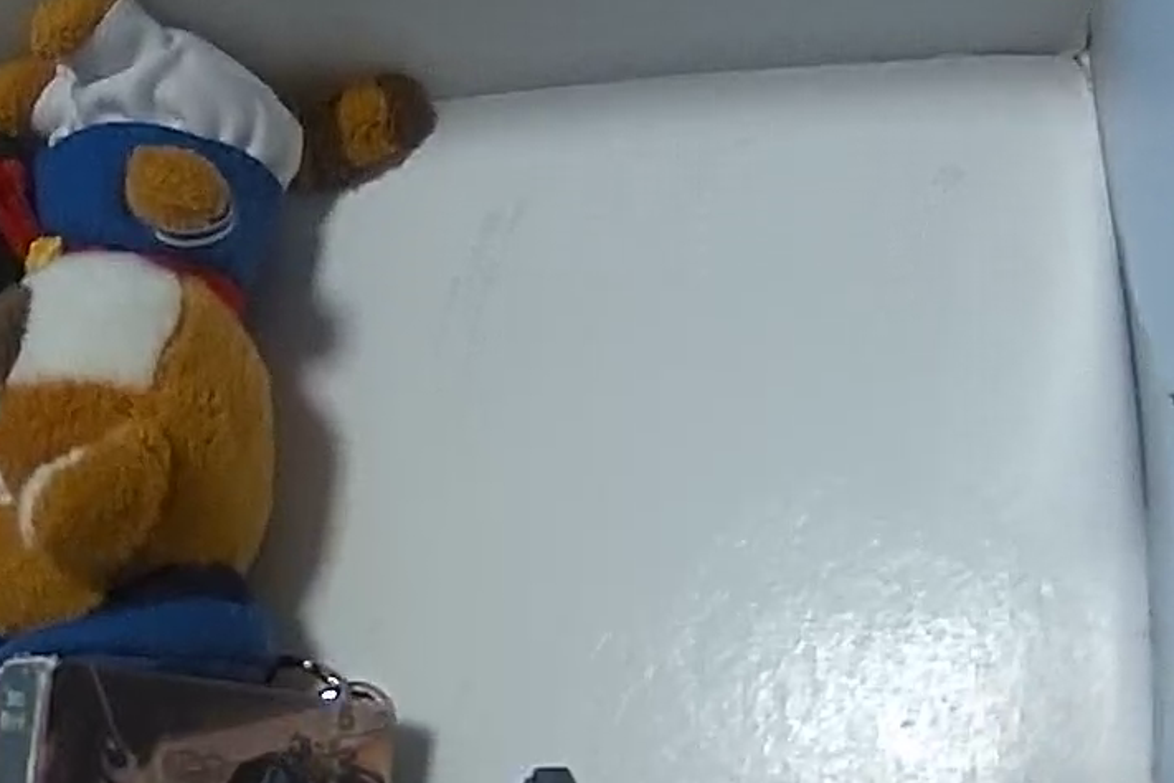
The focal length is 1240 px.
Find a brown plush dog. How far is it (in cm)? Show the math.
Location: (98, 430)
Edge pixels: (53, 260), (133, 579)
Size in the image = √((133 - 53)² + (579 - 260)²) = 329 px
Physical size ≈ 5.2 cm
Distance from the camera = focal length × physical size / size in the image = 1240 × 5.2 / 329 = 19.6 cm
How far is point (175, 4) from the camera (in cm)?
20.8
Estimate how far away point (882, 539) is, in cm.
18.7
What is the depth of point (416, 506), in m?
0.219
